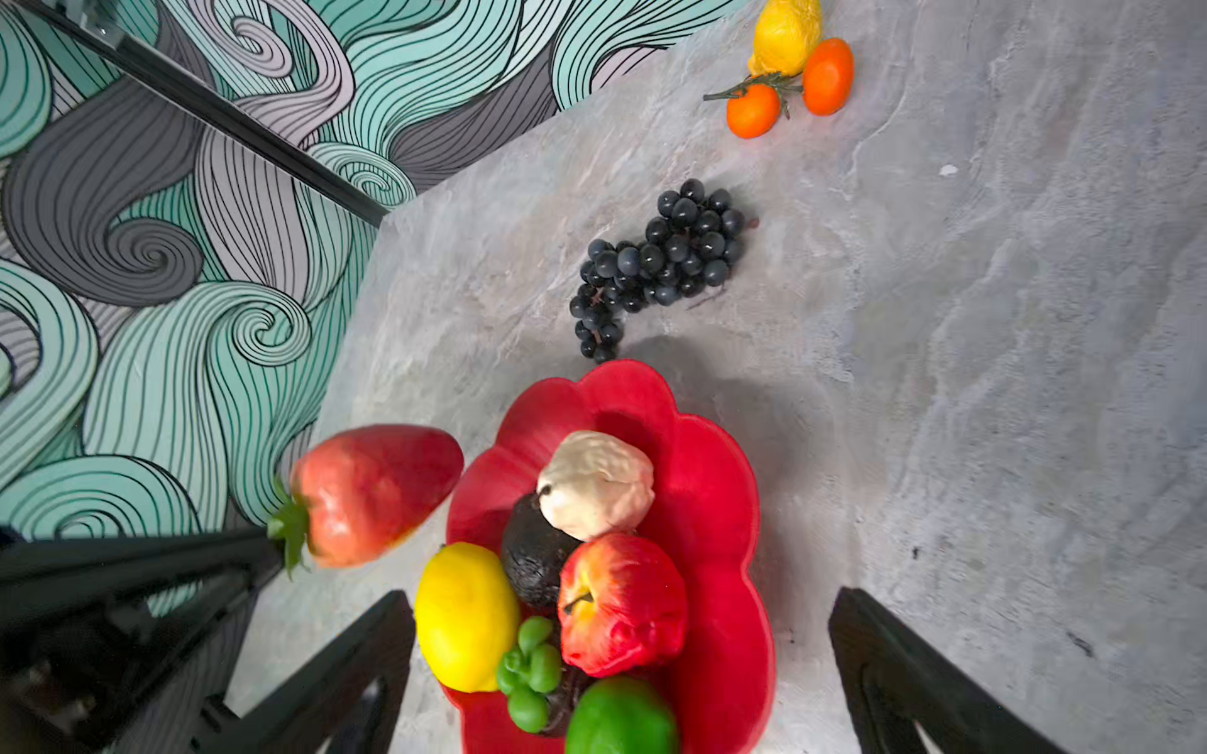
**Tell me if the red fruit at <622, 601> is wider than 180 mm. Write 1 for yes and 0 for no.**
0

